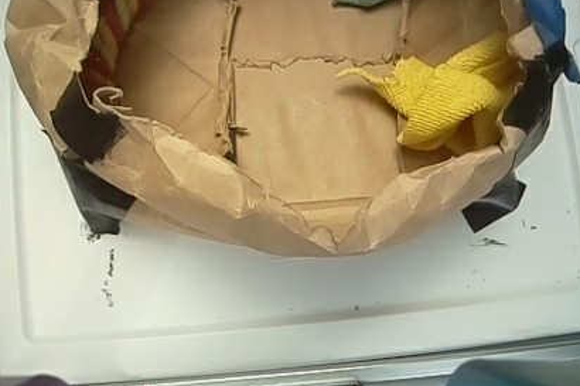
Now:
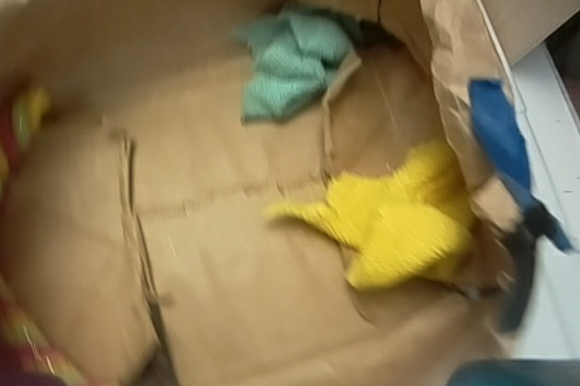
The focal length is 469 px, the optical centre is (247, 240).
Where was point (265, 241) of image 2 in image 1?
[333, 103]
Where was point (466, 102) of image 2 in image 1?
out of view
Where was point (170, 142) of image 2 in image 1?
[270, 10]
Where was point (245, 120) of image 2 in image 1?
[335, 3]
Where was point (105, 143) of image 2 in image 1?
[217, 3]
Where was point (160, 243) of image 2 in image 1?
[246, 89]
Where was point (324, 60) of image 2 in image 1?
out of view
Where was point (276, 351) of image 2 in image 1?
[325, 192]
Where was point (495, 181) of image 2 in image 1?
[530, 29]
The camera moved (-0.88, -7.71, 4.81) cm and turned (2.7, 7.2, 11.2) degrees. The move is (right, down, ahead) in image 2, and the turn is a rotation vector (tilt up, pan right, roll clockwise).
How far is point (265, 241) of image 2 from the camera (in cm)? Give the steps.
Match in image 1: (333, 103)
Lens distortion: small
With the camera's turn undone = (333, 103) rotated by (-2.7, -7.2, -11.2) degrees = (248, 120)
Shift in y = 120 - 241 = -121 px
Pixels from centre = 120 - 240 = -120 px
Depth = (focal length * move down - pixels from centre * move ahead) / shift = (469 * (-7.71) - (-120) * 4.81) / (-121) = (-3615.99 - (-577.2)) / (-121) = -3038.79 / (-121) = 25.1 cm
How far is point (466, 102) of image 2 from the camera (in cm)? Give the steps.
Match in image 1: out of view, so can't triangulate
Depth ≈ 16.3 cm
